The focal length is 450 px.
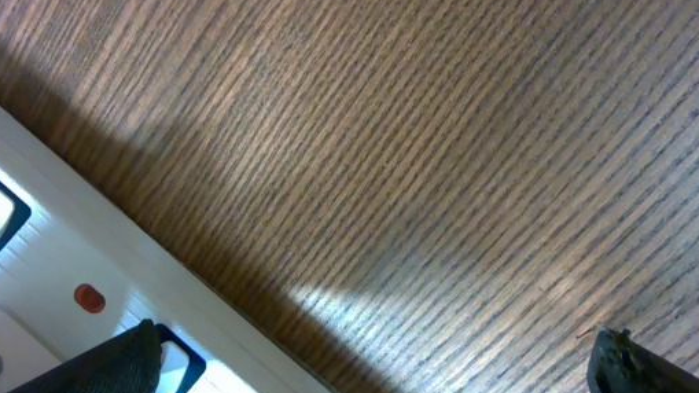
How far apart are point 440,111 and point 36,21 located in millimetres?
107

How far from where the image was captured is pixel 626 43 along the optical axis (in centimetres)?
8.5

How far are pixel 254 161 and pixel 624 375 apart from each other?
9.1 cm

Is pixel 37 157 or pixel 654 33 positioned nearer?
pixel 654 33

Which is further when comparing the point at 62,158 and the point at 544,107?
the point at 62,158

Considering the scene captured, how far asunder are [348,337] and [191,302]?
39mm

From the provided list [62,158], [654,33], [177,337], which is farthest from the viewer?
[62,158]

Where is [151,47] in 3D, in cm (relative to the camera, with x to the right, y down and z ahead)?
(-4.9, -3.7, 11.2)

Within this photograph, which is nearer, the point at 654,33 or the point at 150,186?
the point at 654,33

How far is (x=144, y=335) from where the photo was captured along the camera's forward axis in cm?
9.2

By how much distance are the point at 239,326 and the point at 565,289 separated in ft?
0.258

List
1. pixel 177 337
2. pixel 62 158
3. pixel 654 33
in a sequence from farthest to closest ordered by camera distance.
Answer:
pixel 62 158 → pixel 177 337 → pixel 654 33

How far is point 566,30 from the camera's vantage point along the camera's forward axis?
88 mm

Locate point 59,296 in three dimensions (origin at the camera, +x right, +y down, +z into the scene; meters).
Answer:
(-0.066, 0.023, 0.105)

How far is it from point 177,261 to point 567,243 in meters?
0.097

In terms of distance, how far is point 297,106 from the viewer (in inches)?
4.16

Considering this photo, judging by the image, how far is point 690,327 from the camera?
9.3 centimetres

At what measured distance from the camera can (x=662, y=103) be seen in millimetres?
86

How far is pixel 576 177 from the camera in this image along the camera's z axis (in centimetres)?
9.3

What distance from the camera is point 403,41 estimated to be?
9.6 centimetres

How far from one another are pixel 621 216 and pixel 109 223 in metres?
0.120

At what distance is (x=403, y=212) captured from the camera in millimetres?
104

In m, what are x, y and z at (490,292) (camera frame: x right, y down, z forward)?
(0.033, 0.022, 0.102)
